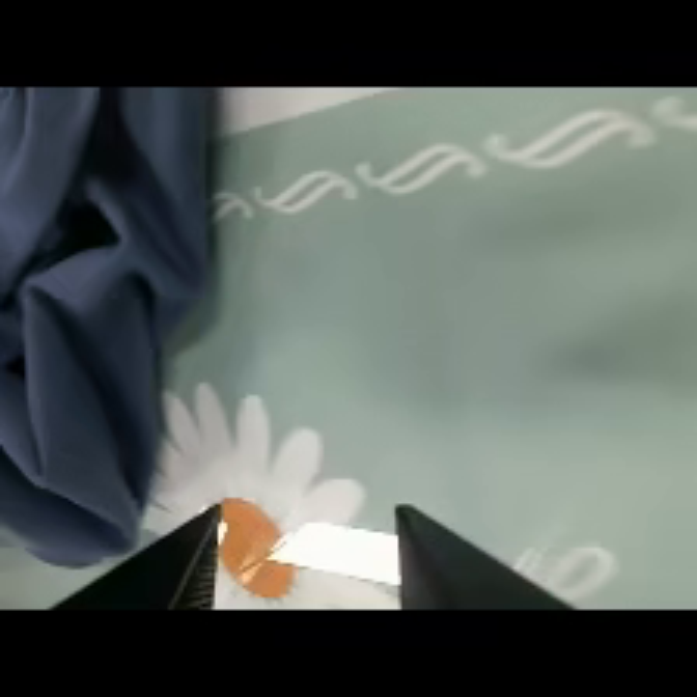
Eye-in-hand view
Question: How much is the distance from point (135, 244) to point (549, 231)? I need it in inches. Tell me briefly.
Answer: A straight line from point (135, 244) to point (549, 231) would be 4.9 in long.

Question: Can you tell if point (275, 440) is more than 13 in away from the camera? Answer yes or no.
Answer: no

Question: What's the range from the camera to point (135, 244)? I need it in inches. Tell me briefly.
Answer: Point (135, 244) has a depth from the camera of 8.7 in.

